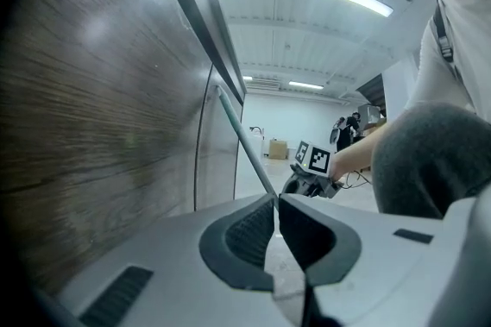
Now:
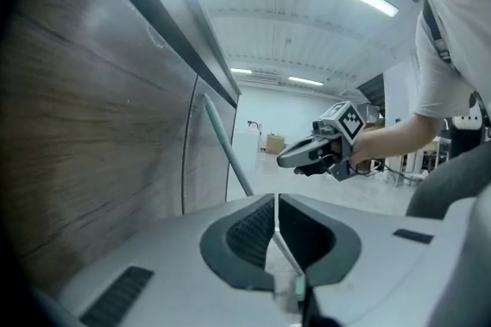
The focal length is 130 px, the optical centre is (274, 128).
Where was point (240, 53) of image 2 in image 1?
[240, 60]
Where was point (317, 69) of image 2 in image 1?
[317, 73]
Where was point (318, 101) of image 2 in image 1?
[319, 104]
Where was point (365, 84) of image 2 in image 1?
[364, 85]
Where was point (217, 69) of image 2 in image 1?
[228, 63]
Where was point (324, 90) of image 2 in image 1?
[325, 93]
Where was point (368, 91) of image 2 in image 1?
[367, 92]
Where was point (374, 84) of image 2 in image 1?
[373, 85]
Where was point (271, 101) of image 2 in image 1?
[272, 107]
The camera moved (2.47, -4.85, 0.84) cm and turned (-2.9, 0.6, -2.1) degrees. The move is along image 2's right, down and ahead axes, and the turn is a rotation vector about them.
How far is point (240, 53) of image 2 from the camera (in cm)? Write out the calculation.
In image 1: (240, 60)
Lens distortion: too large to triangulate
Estimated depth ~ 354.3 cm
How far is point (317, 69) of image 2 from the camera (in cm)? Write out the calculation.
In image 1: (317, 73)
Lens distortion: small
Corrected for the turn = (317, 73) rotated by (2.9, -0.6, 2.1) degrees = (319, 67)
Shift in x = 319 - 317 = 2 px, too small to triangulate
Estimated depth ~ 384.5 cm
